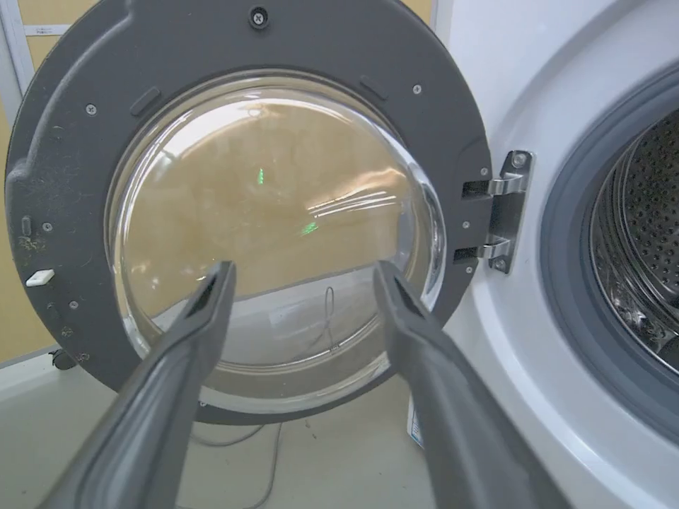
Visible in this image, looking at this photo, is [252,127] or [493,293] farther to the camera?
[493,293]

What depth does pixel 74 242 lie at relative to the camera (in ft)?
0.880

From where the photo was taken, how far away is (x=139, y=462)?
0.051 metres

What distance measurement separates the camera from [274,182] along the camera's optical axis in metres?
0.285

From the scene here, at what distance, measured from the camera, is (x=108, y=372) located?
325 mm

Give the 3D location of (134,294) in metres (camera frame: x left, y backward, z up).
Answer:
(0.176, -0.279, -0.034)

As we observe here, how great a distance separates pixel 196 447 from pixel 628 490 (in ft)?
2.129

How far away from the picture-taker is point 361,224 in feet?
1.031

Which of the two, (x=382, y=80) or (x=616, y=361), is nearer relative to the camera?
(x=382, y=80)

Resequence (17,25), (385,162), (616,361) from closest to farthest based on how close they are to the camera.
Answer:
(385,162), (616,361), (17,25)

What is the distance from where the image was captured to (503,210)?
41.1cm

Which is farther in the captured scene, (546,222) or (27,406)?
(27,406)

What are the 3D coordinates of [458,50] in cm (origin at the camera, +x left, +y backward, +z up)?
(-13.4, -40.5, 23.1)

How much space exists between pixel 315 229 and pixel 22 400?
0.909m

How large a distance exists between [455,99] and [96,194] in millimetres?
321

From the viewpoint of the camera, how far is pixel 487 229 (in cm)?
39.6

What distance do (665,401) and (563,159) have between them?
0.810 ft

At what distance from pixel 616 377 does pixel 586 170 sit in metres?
0.206

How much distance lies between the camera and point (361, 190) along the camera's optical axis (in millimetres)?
307

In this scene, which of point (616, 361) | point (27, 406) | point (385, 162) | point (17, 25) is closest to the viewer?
point (385, 162)

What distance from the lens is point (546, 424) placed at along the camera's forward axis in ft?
1.388

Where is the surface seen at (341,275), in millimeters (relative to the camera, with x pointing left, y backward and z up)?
(-2, -320, -19)

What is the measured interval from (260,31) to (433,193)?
197 mm
